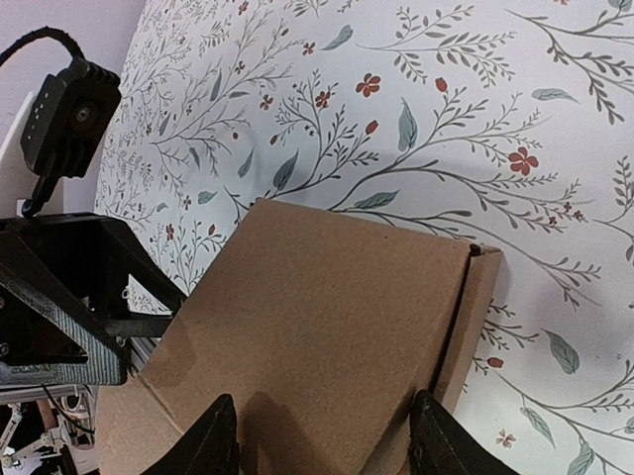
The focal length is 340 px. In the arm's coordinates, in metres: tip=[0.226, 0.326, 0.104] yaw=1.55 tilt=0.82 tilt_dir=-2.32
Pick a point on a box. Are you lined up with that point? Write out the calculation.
Box: at (324, 316)
Where the gripper would land, going straight down: (322, 409)
Offset right in the image ≈ -0.007 m
Offset up in the image ≈ 0.027 m
Image right, in the arm's axes = (cos(yaw), sin(yaw)) = (cos(1.55), sin(1.55)) = (0.021, 1.000)
Image up, in the arm's axes = (-sin(yaw), cos(yaw)) = (-1.000, 0.021)
Move = offset right × image right + offset up × image up = -0.007 × (0.021, 1.000) + 0.027 × (-1.000, 0.021) = (-0.027, -0.006) m
New position = tip + move = (0.226, 0.326) + (-0.027, -0.006) = (0.199, 0.320) m
Distance to move = √((-0.027)² + (-0.006)²) = 0.028 m
Lined up (within 0.02 m)? 0.028 ≥ 0.02, so no
